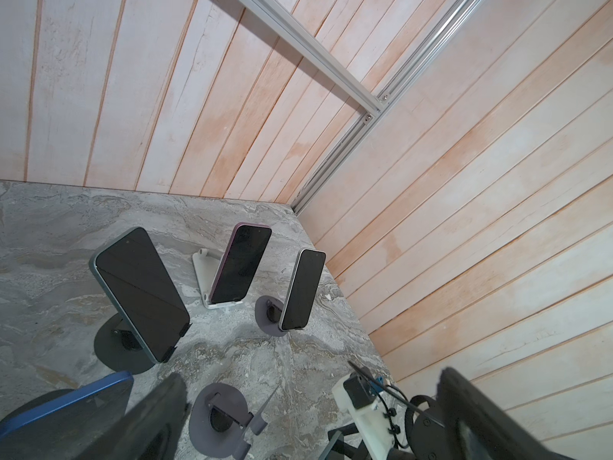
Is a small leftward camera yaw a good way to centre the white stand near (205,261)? yes
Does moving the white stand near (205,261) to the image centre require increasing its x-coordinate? yes
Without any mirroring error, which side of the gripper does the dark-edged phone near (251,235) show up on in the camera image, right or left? left
